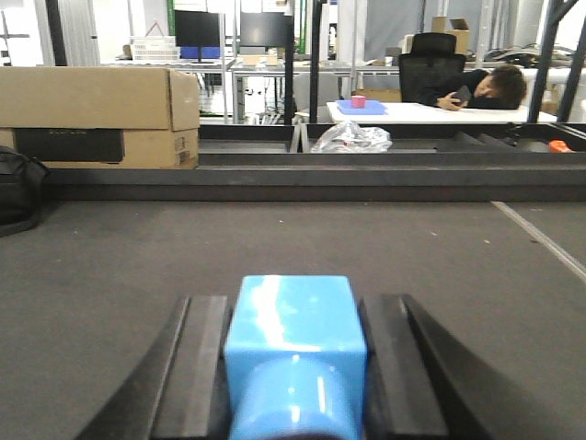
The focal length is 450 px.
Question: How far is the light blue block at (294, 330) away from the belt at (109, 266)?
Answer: approximately 738 millimetres

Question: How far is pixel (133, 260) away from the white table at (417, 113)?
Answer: approximately 1783 millimetres

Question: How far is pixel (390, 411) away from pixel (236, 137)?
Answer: approximately 1876 millimetres

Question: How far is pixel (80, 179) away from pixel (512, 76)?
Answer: approximately 2110 millimetres

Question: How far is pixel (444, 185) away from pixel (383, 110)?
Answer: approximately 1351 millimetres

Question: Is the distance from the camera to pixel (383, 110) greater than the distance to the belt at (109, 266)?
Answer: yes

